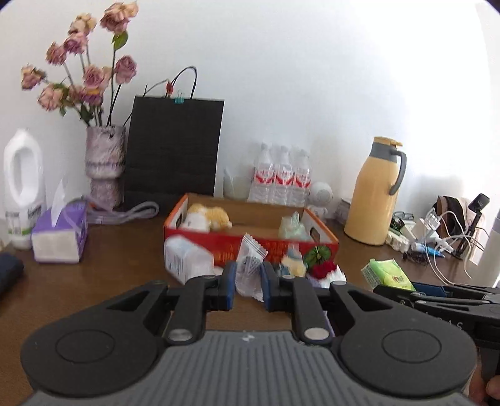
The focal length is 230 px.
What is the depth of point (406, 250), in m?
0.59
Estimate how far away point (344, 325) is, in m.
0.07
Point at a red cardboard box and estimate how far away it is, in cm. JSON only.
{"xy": [259, 220], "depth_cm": 62.9}
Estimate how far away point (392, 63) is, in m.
0.67
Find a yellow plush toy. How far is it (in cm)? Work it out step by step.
Position in the image: (217, 219)
Opposite edges: (194, 203), (230, 227)
Apparent size = √((230 − 194)² + (227 − 203)²) = 43 px
Physical size ≈ 10.3 cm
Depth = focal length × physical size ÷ apparent size = 230 × 10.3 ÷ 43 = 55.1 cm
